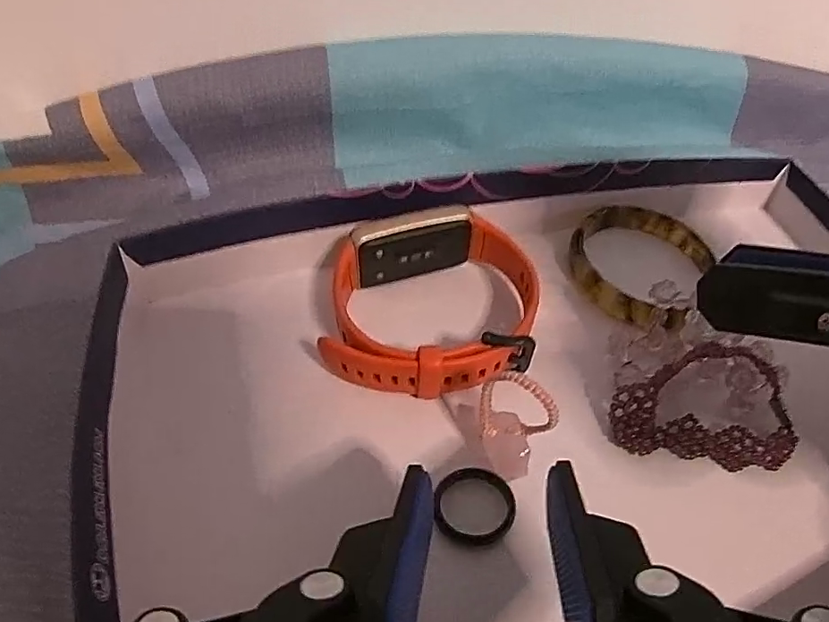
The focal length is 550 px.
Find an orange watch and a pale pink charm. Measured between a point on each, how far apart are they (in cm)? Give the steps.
Orange watch: at (444, 237), depth ~ 18.1 cm
Pale pink charm: at (504, 443), depth ~ 14.6 cm
Offset in the image plane ~ 6.5 cm
Depth offset = 18.1 - 14.6 = 3.5 cm
Total distance = sqrt(offset in the image plane**2 + depth offset**2) = sqrt(6.5**2 + 3.5**2) = 7.4 cm
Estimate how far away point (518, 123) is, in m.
0.269
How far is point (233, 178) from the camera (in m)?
0.239
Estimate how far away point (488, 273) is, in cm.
19.4
